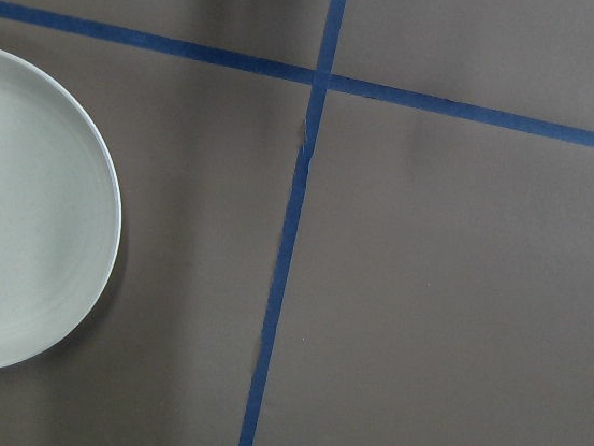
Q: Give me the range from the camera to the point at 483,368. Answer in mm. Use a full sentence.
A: The z-distance from the camera to the point at 483,368 is 381 millimetres.
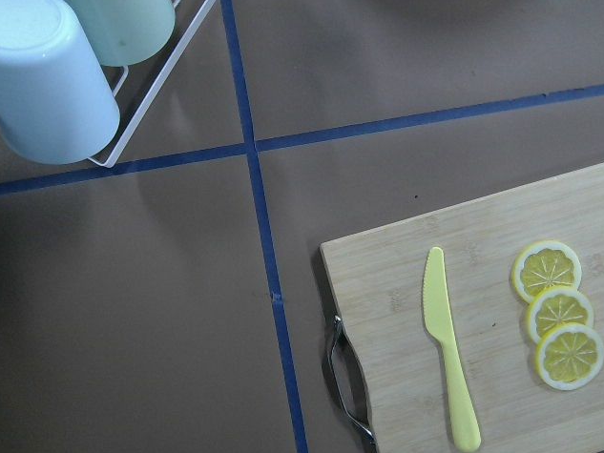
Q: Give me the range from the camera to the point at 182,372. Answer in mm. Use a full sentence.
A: The z-distance from the camera to the point at 182,372 is 387 millimetres.
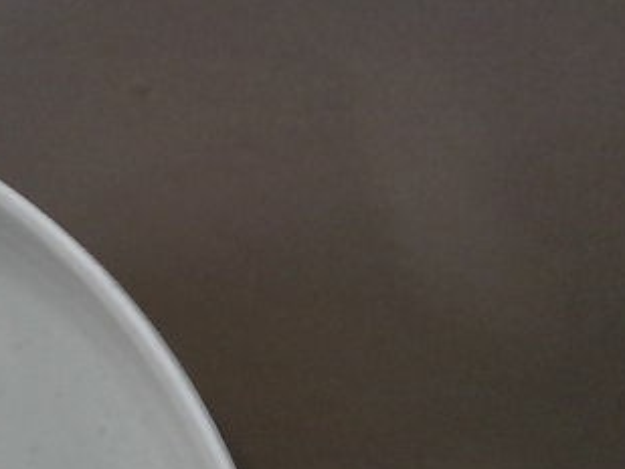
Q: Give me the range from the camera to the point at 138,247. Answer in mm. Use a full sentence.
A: The z-distance from the camera to the point at 138,247 is 215 millimetres.
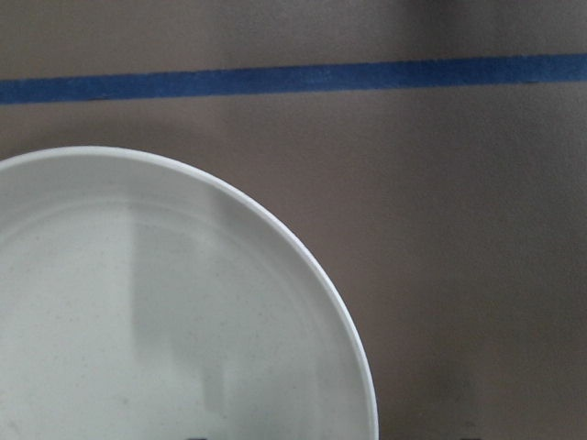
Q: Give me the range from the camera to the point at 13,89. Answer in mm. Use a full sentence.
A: The z-distance from the camera to the point at 13,89 is 173 millimetres.
